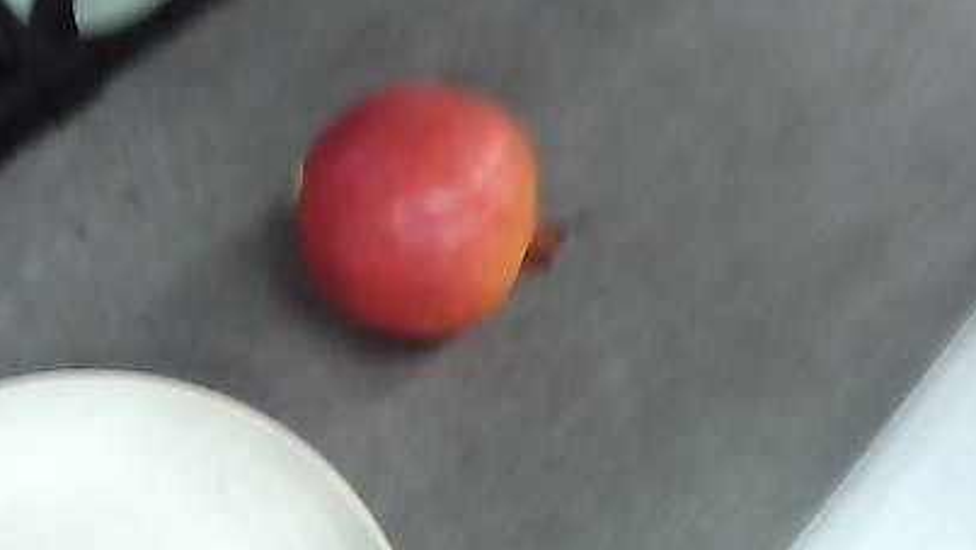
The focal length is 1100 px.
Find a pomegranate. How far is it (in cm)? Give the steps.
Position in the image: (415, 199)
Endpoints: (324, 298), (512, 119)
Size in the image = √((512 − 324)² + (298 − 119)²) = 260 px
True size ≈ 8.3 cm
Distance = focal length × true size ÷ size in the image = 1100 × 8.3 ÷ 260 = 35.1 cm
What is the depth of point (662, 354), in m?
0.394
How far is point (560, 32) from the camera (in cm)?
46.1
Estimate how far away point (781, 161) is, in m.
0.437
